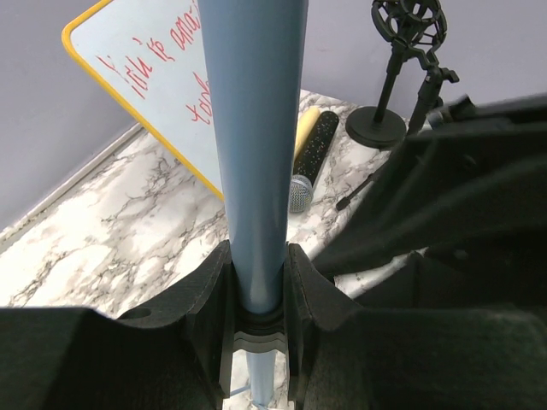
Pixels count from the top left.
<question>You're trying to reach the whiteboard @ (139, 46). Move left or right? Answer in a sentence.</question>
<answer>With the gripper as reference, the whiteboard @ (139, 46) sits to the left.</answer>
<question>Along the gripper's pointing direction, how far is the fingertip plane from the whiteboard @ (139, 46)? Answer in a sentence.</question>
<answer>Along the gripper's pointing direction, the whiteboard @ (139, 46) lies ahead of the fingertips by 12.9in.</answer>
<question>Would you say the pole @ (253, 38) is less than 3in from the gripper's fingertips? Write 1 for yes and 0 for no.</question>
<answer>0</answer>
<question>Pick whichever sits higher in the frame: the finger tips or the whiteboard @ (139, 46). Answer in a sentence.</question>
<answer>In the frame, the whiteboard @ (139, 46) appears higher than the finger tips.</answer>
